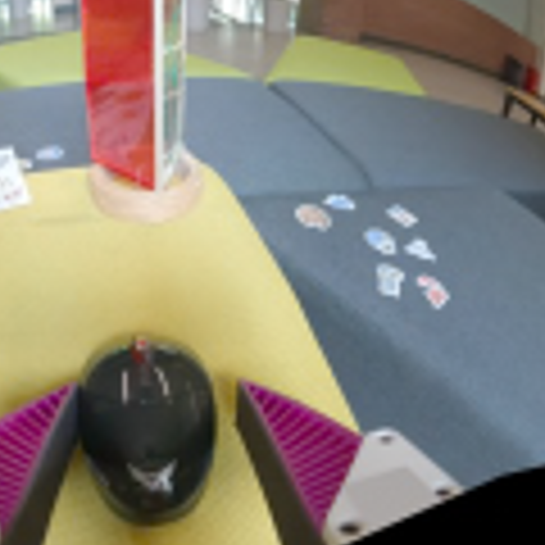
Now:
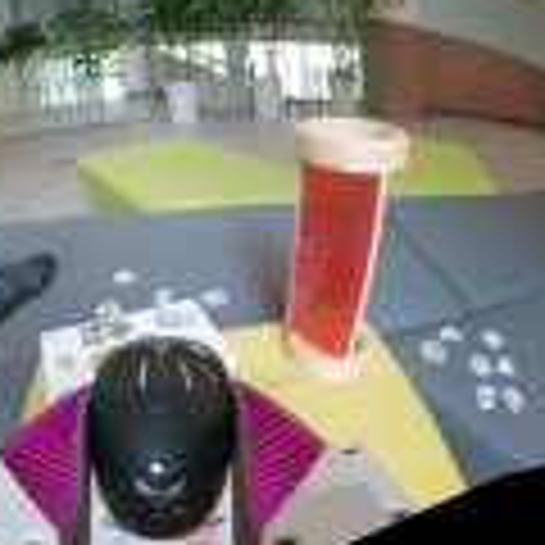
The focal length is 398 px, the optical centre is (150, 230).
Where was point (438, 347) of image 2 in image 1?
[320, 213]
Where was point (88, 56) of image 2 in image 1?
out of view
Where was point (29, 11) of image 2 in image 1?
out of view
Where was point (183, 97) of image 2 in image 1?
hidden
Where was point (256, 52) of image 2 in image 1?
out of view
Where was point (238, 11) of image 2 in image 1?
out of view
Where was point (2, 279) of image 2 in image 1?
out of view
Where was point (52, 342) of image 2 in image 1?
out of view
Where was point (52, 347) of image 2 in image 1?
out of view
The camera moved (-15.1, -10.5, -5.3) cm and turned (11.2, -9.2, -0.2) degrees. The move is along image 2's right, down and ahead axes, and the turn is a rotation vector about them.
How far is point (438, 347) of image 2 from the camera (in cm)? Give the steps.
Match in image 1: (320, 213)
Lens distortion: too large to triangulate
Depth ≈ 43.3 cm
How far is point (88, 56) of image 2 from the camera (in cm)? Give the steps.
Match in image 1: out of view, so can't triangulate
Depth ≈ 557.0 cm
